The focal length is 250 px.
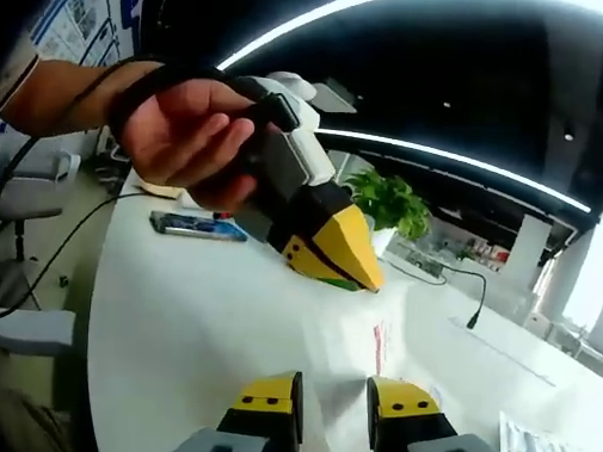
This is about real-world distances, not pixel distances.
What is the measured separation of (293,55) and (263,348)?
13.285 feet

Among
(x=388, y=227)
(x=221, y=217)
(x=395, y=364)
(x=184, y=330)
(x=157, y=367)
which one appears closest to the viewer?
(x=157, y=367)

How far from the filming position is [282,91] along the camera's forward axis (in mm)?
164

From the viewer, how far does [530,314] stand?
70.3 centimetres

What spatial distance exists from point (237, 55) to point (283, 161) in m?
4.497

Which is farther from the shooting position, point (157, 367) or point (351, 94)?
point (351, 94)

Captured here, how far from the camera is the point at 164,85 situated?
130 millimetres

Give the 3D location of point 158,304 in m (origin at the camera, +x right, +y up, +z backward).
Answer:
(-0.124, -0.061, -0.182)

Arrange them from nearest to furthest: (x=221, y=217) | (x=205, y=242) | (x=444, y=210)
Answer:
(x=205, y=242)
(x=221, y=217)
(x=444, y=210)

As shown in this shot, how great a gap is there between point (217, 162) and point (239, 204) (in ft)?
0.102

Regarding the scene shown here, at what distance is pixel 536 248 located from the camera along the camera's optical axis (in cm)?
329.8

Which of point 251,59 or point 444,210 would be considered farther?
point 444,210

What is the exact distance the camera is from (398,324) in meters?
0.324

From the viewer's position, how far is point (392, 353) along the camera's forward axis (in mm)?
238

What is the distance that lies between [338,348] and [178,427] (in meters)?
0.166

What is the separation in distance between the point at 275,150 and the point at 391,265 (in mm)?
765

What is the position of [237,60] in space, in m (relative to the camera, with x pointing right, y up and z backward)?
(-1.262, 2.945, -3.692)

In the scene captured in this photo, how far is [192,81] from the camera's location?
13.5 centimetres

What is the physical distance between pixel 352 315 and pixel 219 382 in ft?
0.702

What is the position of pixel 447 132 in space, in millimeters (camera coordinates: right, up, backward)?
(2081, 1461, -3133)

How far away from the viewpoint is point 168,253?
27.8 centimetres

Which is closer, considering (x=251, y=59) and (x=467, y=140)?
(x=467, y=140)

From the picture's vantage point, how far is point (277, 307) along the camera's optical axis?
0.858 feet
